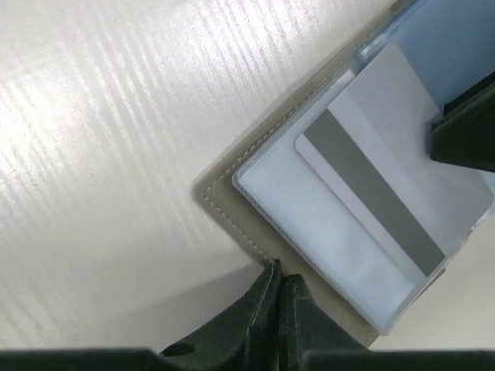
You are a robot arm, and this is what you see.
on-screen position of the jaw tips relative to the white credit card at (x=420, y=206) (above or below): Below.
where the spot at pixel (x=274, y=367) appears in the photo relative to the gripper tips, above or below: Below.
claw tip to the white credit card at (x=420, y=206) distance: 2.6 inches.
